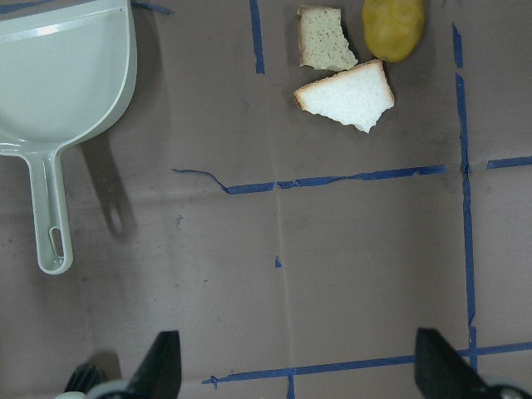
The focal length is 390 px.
From the fingertips, the distance to the dustpan at pixel (69, 58) comes to 17.4 inches.
